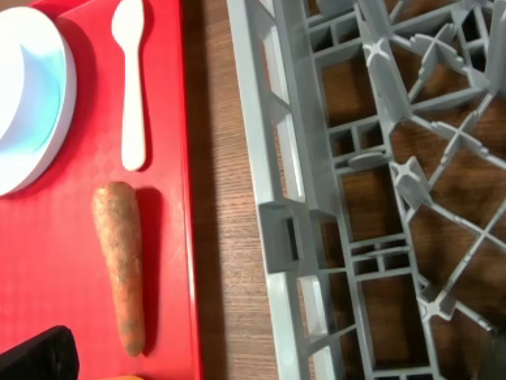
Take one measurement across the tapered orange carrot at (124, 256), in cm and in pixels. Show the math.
True span ≈ 12.3 cm
Edges: (110, 183), (143, 350)
Span in pixels = √((143 − 110)² + (350 − 183)²) = 170 px
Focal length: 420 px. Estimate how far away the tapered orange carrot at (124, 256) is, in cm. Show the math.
Distance = focal length × true span ÷ span in pixels = 420 × 12.3 ÷ 170 = 30.4 cm
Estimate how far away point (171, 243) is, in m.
0.315
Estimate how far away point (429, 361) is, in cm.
22.3
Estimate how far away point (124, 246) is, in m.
0.303
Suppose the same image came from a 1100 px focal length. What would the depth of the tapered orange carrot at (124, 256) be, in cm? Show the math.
Distance = focal length × true span ÷ span in pixels = 1100 × 12.3 ÷ 170 = 79.6 cm
